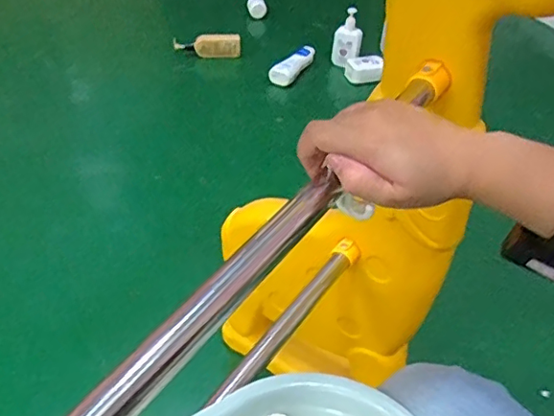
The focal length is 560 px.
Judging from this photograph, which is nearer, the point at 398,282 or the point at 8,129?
the point at 398,282

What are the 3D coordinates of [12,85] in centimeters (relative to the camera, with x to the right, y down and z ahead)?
(-97.2, -45.0, 204.6)

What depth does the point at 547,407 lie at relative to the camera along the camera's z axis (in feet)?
3.309

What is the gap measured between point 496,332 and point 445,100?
624 mm

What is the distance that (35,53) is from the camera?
2.139 meters

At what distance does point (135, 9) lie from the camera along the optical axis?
2287 mm

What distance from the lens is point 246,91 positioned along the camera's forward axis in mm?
1825

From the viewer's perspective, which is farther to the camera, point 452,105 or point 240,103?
point 240,103

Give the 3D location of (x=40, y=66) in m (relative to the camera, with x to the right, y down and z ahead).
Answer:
(-0.907, -0.543, 2.134)

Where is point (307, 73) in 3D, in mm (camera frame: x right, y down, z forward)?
(102, -454, 1875)

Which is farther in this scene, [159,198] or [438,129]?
[159,198]

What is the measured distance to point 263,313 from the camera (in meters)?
0.938

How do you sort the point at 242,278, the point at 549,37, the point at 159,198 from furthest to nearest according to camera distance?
1. the point at 549,37
2. the point at 159,198
3. the point at 242,278

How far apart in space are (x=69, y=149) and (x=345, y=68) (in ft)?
3.104

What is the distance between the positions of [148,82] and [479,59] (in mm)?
1656

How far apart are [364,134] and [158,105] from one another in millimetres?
1647

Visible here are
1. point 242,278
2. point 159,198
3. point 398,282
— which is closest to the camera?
point 242,278

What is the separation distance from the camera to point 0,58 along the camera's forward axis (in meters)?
2.067

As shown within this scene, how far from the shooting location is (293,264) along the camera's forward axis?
2.653ft

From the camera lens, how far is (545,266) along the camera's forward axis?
418 mm

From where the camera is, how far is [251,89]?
71.70 inches

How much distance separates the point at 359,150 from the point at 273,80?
1.475 metres

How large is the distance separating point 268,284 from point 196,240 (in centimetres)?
55.0
